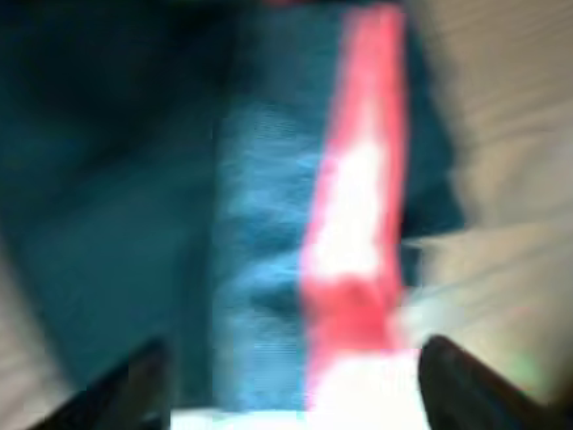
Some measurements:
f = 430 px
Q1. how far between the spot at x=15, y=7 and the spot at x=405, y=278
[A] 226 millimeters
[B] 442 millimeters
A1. [A]

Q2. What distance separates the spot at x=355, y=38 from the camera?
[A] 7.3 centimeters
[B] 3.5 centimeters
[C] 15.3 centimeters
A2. [C]

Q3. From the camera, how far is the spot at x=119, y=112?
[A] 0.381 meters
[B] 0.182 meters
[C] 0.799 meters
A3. [B]

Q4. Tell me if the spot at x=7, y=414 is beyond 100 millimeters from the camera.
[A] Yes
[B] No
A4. [A]

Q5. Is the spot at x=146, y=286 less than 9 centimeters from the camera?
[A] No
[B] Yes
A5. [A]

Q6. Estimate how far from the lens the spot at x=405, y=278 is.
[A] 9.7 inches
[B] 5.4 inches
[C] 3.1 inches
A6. [A]

